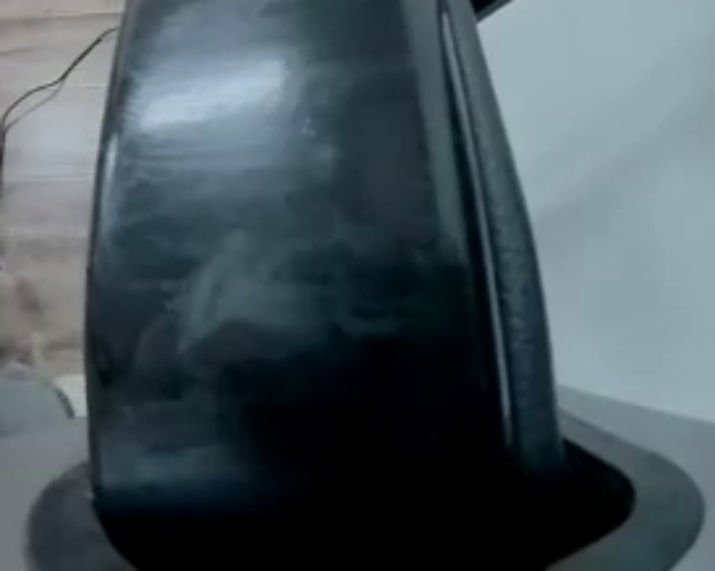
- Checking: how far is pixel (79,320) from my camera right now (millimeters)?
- around 682 mm
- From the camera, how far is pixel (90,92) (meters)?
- around 0.682 m
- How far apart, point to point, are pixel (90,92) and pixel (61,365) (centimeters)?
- around 55.6 cm
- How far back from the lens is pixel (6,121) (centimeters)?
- around 63.7 cm
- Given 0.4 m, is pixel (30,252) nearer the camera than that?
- nope
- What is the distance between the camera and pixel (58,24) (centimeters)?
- around 65.5 cm
